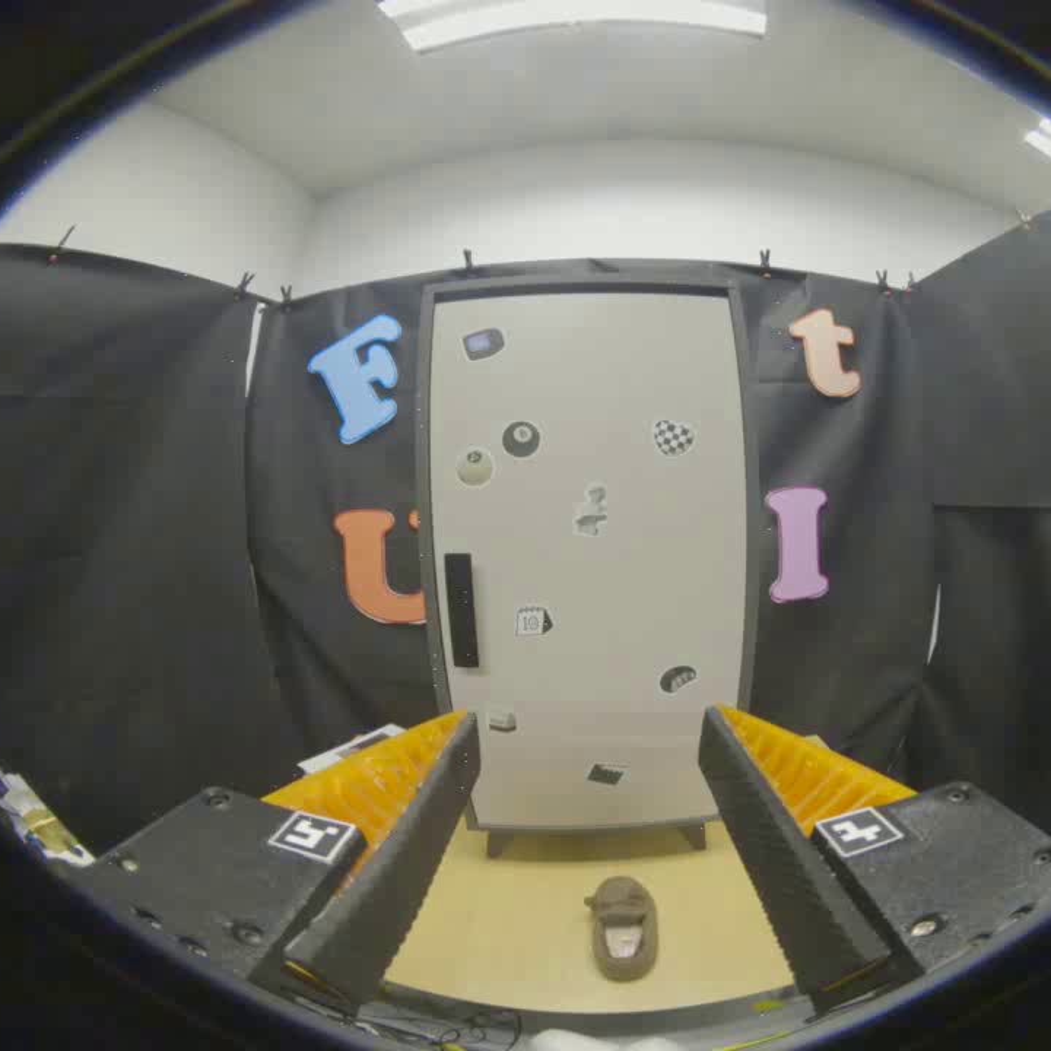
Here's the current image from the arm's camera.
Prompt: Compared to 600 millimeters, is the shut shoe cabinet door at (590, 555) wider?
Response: no

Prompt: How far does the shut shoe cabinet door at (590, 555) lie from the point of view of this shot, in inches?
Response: approximately 20.9 inches

